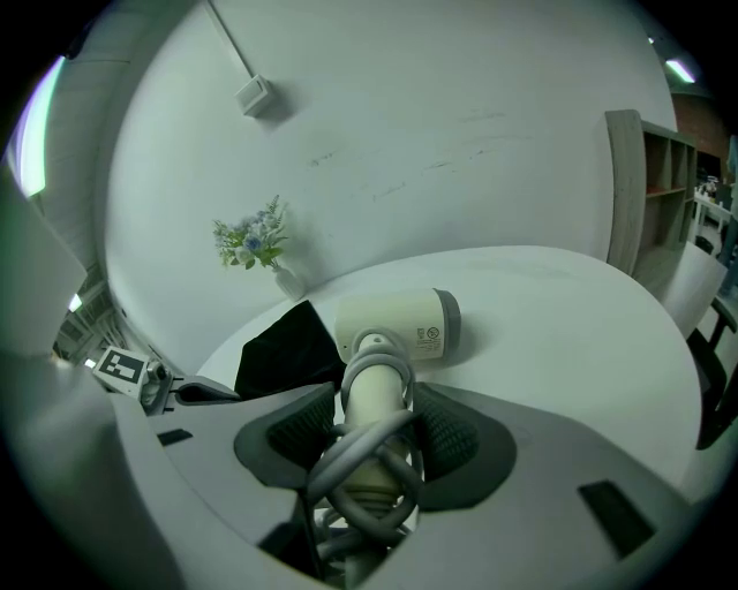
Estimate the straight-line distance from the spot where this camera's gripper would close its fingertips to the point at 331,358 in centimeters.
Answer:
17.5

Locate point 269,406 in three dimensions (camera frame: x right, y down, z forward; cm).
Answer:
(-4.8, 5.2, 6.8)

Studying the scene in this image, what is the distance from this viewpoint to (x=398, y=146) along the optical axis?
347mm

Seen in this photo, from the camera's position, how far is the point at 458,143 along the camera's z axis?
0.323 meters

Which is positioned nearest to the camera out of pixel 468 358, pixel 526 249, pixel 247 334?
pixel 468 358

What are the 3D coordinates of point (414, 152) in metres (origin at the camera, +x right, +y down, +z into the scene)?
(0.108, -0.358, 0.351)

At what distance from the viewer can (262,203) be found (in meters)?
0.442

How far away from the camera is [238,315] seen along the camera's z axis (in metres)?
0.727

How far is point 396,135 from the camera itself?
331mm

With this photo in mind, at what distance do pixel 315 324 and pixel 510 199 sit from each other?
62.0 centimetres

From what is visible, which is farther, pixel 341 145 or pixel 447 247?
pixel 447 247

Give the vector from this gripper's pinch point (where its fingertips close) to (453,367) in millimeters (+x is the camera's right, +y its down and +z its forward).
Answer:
(101, 26, 72)

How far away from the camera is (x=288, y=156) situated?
368mm

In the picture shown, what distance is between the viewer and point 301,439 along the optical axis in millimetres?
71

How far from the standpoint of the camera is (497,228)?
43.1 centimetres

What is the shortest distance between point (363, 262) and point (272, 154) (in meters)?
0.415

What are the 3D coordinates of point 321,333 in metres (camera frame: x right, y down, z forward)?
(-0.098, 0.073, 0.334)

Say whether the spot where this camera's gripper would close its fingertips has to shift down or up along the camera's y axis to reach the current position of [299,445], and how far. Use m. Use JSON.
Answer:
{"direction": "down", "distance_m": 0.022}

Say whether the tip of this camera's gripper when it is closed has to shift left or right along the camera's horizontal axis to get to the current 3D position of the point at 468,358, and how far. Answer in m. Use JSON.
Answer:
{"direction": "right", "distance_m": 0.119}

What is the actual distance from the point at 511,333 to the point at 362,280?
0.361 metres

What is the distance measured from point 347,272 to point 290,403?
0.504m

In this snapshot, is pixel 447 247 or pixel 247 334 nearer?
pixel 447 247

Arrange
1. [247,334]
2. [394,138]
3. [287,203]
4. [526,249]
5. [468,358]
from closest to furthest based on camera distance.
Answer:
[468,358]
[526,249]
[394,138]
[287,203]
[247,334]

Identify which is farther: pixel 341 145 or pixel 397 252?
pixel 397 252

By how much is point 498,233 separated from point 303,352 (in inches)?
23.80

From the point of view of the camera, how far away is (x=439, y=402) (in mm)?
79

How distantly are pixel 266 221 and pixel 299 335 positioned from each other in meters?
0.313
